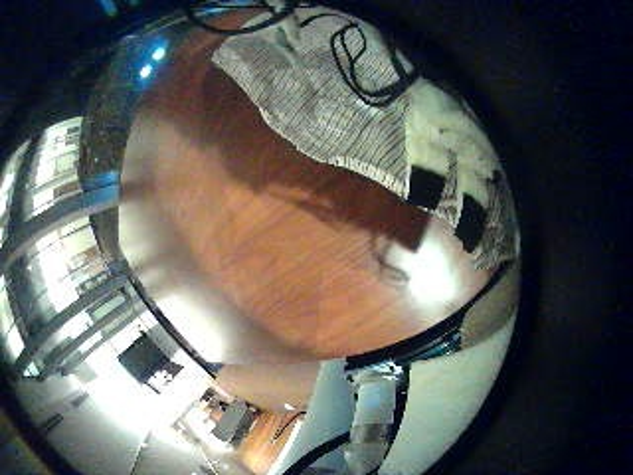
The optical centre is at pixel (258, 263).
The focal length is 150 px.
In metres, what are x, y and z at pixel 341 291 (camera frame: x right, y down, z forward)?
(0.089, 0.031, 0.144)

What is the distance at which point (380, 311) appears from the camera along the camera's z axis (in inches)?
5.08

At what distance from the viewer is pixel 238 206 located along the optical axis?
0.516 ft

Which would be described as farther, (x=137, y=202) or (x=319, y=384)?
(x=319, y=384)

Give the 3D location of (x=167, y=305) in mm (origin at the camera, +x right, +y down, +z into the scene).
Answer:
(-294, 138, 426)

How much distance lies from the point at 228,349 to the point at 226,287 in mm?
216

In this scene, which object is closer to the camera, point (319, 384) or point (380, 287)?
point (380, 287)

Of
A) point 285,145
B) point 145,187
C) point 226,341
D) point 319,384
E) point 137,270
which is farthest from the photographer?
point 319,384

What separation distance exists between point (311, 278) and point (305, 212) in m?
0.07

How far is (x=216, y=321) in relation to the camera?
298 mm

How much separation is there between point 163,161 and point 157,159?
0.072ft

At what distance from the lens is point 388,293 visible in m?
0.12

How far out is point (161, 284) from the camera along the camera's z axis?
368 millimetres

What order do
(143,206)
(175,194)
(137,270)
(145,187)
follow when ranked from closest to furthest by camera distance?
(175,194), (145,187), (143,206), (137,270)

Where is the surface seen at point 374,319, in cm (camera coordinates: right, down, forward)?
(13.5, 6.5, 13.6)

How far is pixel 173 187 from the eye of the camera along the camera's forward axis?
0.19 m

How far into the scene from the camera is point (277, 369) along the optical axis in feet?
5.61

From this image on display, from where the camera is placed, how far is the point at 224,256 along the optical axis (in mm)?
200

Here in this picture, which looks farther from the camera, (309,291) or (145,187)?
(145,187)

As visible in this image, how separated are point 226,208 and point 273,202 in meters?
0.06

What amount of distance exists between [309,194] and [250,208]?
0.06m

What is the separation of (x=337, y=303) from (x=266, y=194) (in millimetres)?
140

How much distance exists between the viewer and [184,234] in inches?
8.72
